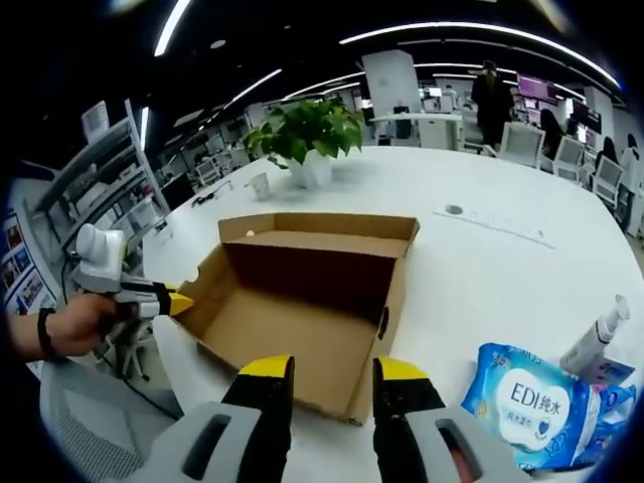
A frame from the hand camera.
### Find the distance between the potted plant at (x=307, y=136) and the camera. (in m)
0.527

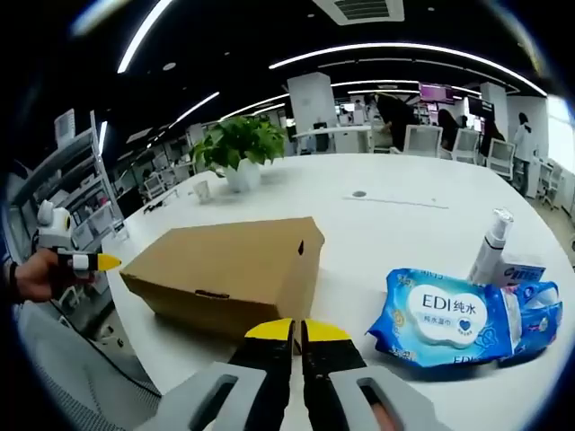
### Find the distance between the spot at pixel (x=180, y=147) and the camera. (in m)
5.120

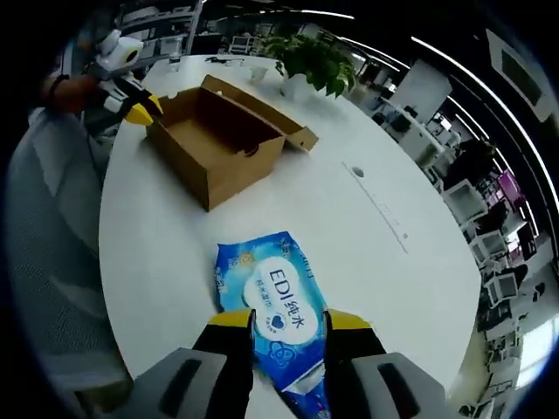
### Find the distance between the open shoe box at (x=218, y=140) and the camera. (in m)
0.355

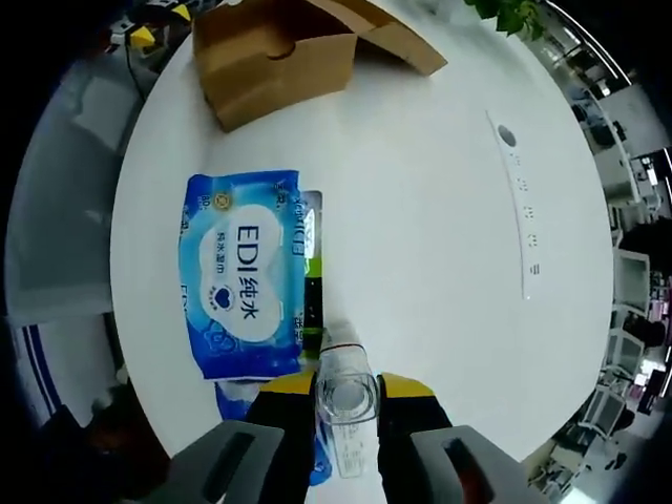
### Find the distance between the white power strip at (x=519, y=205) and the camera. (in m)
0.235

